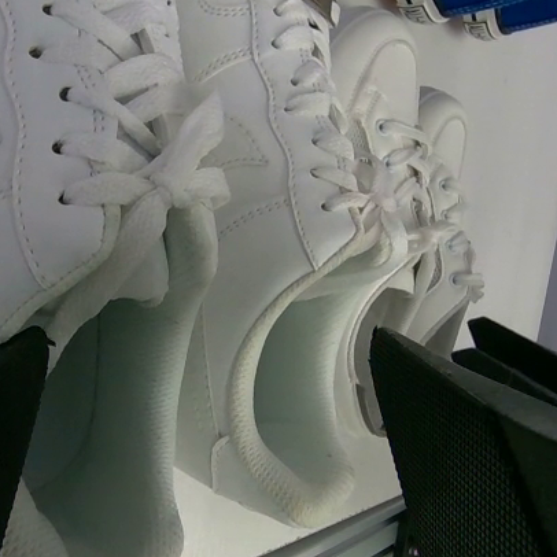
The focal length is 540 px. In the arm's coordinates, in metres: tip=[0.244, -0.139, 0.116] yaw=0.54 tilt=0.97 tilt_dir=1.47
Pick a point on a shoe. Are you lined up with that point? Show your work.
Shoe: pixel (17, 102)
Spot straight below the gripper: (184, 336)
Offset right in the picture ≈ -0.043 m
Offset up in the picture ≈ 0.062 m
Picture right, in the arm's axes = (cos(yaw), sin(yaw)) = (cos(0.54), sin(0.54)) = (0.858, 0.514)
Picture up, in the arm's axes = (-sin(yaw), cos(yaw)) = (-0.514, 0.858)
Move = offset right × picture right + offset up × picture up = -0.043 × (0.858, 0.514) + 0.062 × (-0.514, 0.858) = (-0.069, 0.031) m
Goal = tip + move = (0.244, -0.139) + (-0.069, 0.031) = (0.175, -0.108) m
Distance to move = √((-0.069)² + 0.031²) = 0.076 m
Lined up (within 0.02 m)? 0.076 ≥ 0.02, so no
